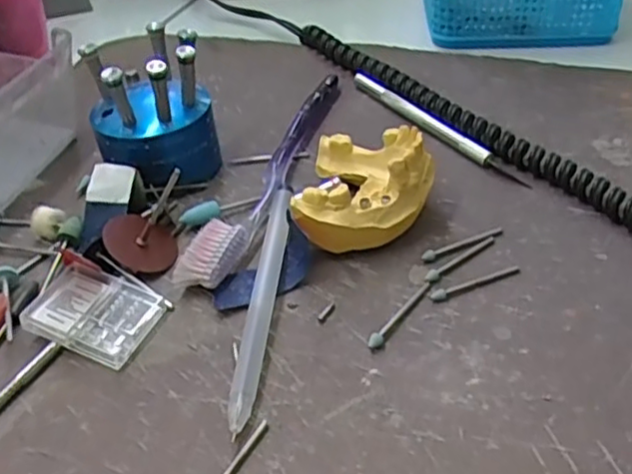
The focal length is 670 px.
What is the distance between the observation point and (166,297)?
28.3 centimetres

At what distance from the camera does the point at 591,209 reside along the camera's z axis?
308 mm

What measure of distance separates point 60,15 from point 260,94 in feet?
0.741

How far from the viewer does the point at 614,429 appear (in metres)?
0.221

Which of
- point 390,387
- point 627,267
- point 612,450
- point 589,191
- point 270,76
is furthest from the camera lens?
point 270,76

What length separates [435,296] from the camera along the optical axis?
0.272m

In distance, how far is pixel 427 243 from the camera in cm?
29.8

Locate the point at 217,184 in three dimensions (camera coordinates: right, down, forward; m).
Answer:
(-0.051, -0.027, 0.348)

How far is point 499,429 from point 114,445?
0.130m

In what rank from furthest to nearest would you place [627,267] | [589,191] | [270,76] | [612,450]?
[270,76] > [589,191] > [627,267] > [612,450]

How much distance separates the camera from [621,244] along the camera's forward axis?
0.291 m

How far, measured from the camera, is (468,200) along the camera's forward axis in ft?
1.050

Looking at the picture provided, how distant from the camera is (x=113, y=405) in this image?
24.5 cm

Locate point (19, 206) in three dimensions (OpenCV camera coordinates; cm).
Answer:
(-14.9, -1.6, 34.6)

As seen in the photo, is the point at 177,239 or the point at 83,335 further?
the point at 177,239

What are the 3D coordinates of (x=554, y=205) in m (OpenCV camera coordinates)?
(0.113, -0.015, 0.315)

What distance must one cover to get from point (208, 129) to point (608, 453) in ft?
0.747

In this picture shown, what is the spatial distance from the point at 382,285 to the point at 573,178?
11.5cm

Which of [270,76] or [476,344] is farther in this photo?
[270,76]

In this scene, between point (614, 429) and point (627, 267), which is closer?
point (614, 429)

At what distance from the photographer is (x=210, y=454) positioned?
0.743ft

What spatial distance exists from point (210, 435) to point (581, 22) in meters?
0.363

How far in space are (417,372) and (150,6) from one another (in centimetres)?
45.5
